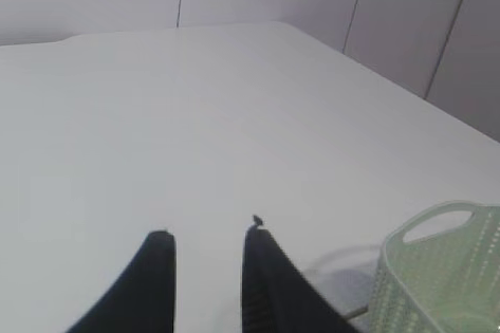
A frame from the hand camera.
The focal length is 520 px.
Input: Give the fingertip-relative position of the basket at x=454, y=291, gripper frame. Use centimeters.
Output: 18.6 centimetres right, 18.0 centimetres down, 22.2 centimetres forward
